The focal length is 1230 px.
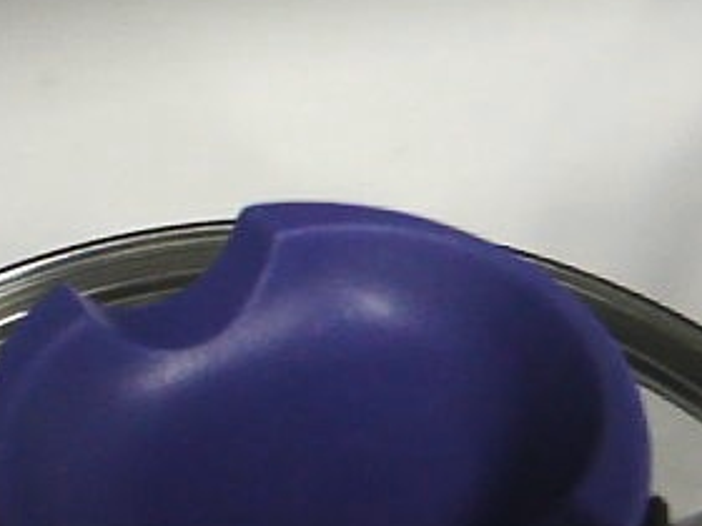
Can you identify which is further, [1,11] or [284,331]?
[1,11]

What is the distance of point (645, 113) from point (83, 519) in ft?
1.078

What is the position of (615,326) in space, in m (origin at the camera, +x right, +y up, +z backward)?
(0.037, -0.009, -0.178)

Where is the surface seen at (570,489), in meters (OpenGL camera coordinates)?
(0.018, -0.019, -0.103)

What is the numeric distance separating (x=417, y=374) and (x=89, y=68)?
0.694ft

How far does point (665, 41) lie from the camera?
390mm

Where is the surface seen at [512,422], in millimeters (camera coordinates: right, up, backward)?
(15, -14, -114)

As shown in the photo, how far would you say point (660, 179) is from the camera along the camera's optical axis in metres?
0.417

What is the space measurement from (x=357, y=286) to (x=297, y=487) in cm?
2.2

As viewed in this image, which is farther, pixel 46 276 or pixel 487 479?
pixel 46 276

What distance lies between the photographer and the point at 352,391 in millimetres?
116

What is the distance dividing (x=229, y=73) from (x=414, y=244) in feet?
0.697

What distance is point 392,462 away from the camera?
0.370 ft

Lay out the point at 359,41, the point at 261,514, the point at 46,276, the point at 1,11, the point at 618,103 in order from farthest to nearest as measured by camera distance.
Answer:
the point at 618,103
the point at 359,41
the point at 1,11
the point at 46,276
the point at 261,514

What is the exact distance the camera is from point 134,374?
0.371 feet

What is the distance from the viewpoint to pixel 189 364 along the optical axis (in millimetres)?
115

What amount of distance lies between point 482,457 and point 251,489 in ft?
0.069

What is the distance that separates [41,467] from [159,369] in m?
0.015

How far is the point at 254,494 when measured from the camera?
0.109 m

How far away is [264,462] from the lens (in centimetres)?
11.2

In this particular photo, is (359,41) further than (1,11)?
Yes

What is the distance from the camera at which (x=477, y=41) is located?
35.8cm

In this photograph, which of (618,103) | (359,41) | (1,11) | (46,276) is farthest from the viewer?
(618,103)
